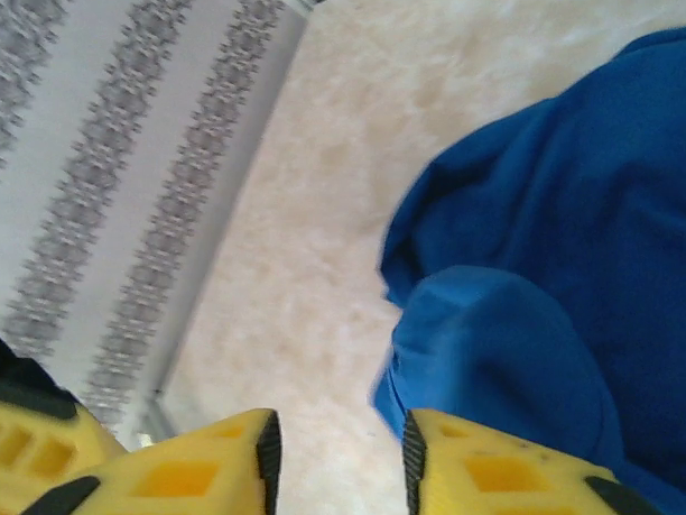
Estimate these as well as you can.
Q1. Determine whether the surface at [619, 325] is located at a distance greater than 10 cm from the camera.
(A) Yes
(B) No
A1. A

Q2. Determine the distance from the surface at [181, 167] to the surface at [569, 268].
(A) 121 cm
(B) 61 cm
A2. B

Q3. Next, the distance between the surface at [191, 244] and the surface at [233, 333].
(A) 10 cm
(B) 21 cm
A3. B

Q4. How far back from the lens is the surface at [442, 470]?
(A) 7 cm
(B) 4 cm
A4. A

Q5. Not the pixel distance, the real one: how far is the surface at [624, 221] from the surface at [442, 470]?
(A) 24 cm
(B) 13 cm
A5. A

Q6. What's the distance to the surface at [191, 244] from the camera position?
(A) 393 cm
(B) 129 cm
(C) 225 cm
(D) 74 cm
A6. D

